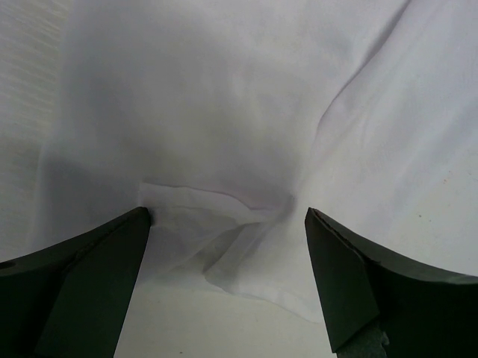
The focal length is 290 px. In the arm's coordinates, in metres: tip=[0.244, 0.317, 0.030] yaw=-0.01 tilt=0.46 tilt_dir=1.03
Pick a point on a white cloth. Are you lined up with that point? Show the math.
White cloth: at (231, 115)
Where the gripper would land: (220, 198)
Offset right in the picture ≈ 0.007 m
Offset up in the picture ≈ 0.047 m
Picture right, in the arm's axes = (cos(yaw), sin(yaw)) = (cos(-0.01), sin(-0.01)) = (1.000, -0.010)
Picture up, in the arm's axes = (-sin(yaw), cos(yaw)) = (0.010, 1.000)
Move = offset right × picture right + offset up × picture up = 0.007 × (1.000, -0.010) + 0.047 × (0.010, 1.000) = (0.007, 0.047) m
Goal = tip + move = (0.244, 0.317) + (0.007, 0.047) = (0.251, 0.364) m
Distance to move = √(0.007² + 0.047²) = 0.048 m
Lined up (within 0.02 m)? 0.048 ≥ 0.02, so no
